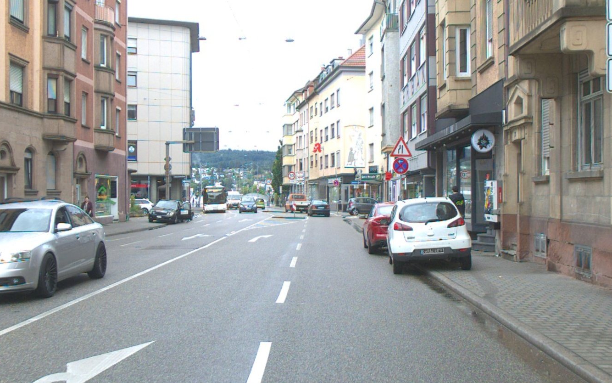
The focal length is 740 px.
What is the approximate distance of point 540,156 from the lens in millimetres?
16904

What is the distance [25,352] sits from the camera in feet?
23.7

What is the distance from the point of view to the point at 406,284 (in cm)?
1403

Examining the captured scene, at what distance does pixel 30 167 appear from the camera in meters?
31.3

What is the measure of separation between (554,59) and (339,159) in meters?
64.2

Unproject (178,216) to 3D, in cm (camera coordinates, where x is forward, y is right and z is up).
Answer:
(4851, -840, -156)

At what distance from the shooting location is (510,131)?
18837 millimetres

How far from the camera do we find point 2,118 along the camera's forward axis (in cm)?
2779

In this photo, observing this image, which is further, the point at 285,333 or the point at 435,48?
the point at 435,48

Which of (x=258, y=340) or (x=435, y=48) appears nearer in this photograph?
(x=258, y=340)

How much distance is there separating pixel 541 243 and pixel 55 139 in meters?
23.0

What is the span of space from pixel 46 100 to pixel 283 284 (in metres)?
22.3

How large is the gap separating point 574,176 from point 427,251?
11.0ft

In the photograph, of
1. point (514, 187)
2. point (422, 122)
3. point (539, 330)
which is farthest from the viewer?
point (422, 122)

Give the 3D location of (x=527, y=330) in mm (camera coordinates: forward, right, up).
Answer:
(8749, 2562, -1531)

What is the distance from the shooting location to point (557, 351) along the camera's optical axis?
757 centimetres

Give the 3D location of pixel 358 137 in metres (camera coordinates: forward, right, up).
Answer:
(77.50, 5.41, 5.33)

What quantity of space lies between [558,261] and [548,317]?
533 cm

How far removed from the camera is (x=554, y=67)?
47.2 ft

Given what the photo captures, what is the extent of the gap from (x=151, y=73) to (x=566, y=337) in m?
66.6

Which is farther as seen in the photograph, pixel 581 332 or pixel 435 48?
pixel 435 48

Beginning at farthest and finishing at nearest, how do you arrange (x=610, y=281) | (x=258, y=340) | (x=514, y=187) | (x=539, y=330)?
(x=514, y=187) → (x=610, y=281) → (x=539, y=330) → (x=258, y=340)

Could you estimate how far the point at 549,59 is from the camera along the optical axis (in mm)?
14377
